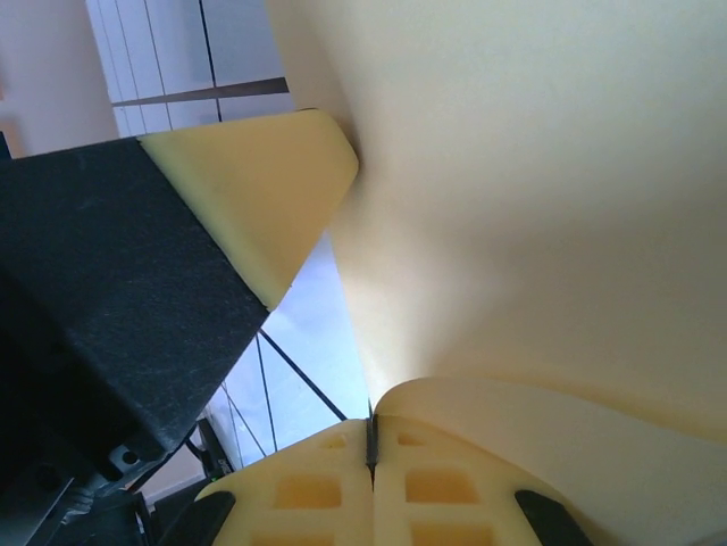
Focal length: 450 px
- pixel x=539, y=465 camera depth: 6.7cm.
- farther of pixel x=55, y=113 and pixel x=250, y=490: Pixel x=55, y=113.
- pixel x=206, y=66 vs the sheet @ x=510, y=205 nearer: The sheet @ x=510, y=205.
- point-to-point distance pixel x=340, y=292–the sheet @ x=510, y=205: 6.6cm.
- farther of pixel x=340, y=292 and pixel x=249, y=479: Pixel x=340, y=292.
